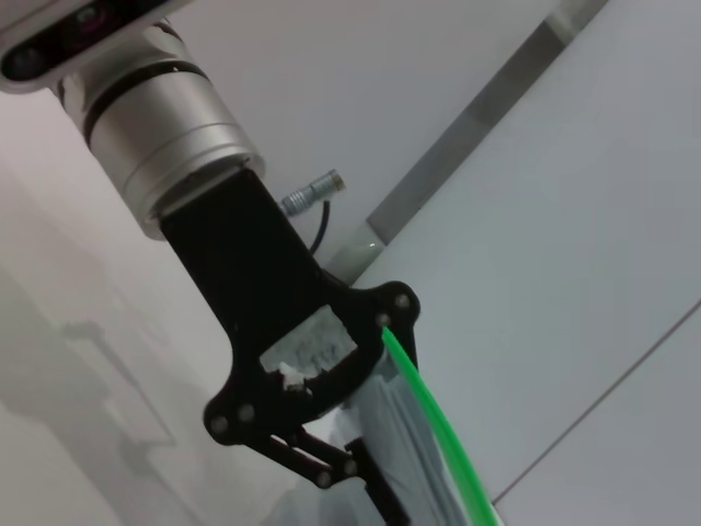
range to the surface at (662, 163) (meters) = 0.570
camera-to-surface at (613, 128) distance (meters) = 0.638
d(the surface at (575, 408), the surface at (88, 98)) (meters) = 0.411
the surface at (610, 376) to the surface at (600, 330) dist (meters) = 0.043
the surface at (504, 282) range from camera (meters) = 0.637
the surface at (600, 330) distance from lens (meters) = 0.522
